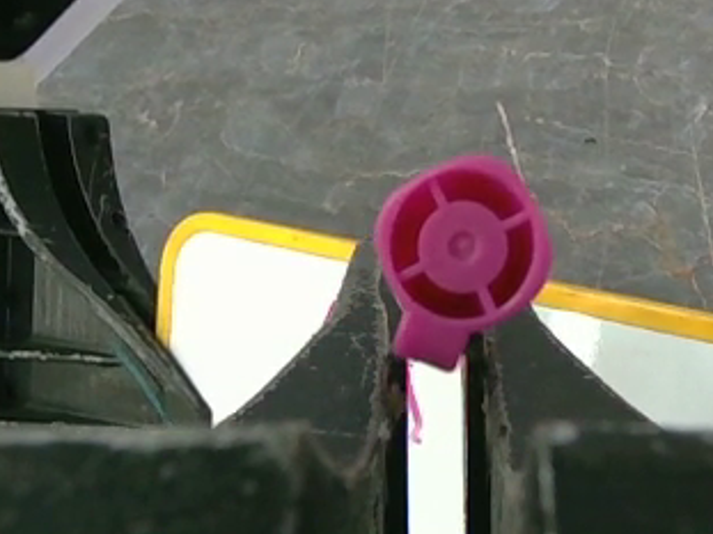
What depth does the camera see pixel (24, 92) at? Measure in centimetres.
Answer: 33.4 cm, roughly.
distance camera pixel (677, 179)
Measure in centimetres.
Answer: Pixel (677, 179) sits about 37.1 cm away.
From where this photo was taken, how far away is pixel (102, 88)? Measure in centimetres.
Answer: 61.2 cm.
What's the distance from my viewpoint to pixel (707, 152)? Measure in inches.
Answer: Roughly 14.6 in.
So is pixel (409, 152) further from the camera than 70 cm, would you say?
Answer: No
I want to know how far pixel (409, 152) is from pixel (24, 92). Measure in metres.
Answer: Roughly 0.189 m.
